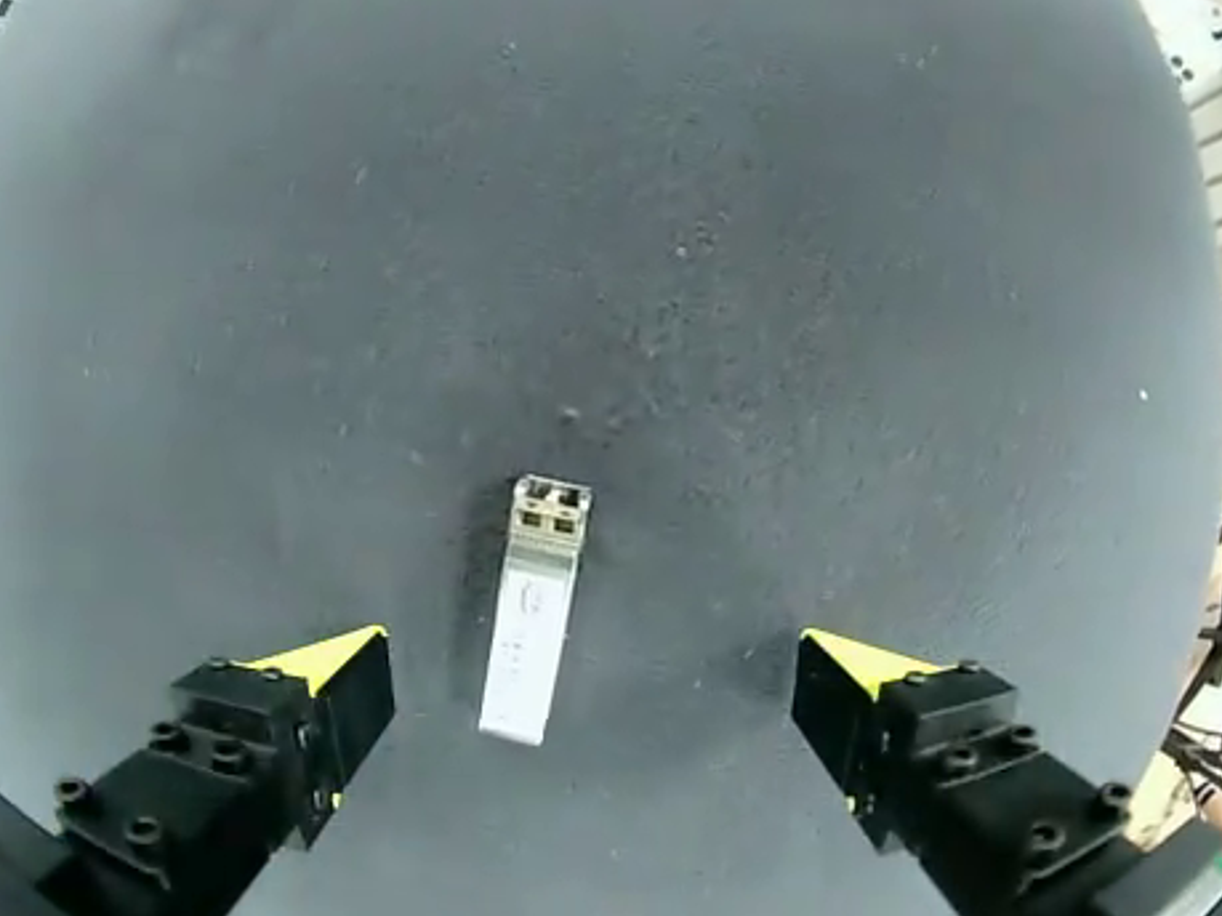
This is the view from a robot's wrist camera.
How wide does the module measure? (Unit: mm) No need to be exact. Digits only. 13
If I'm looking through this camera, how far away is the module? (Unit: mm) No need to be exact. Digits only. 100
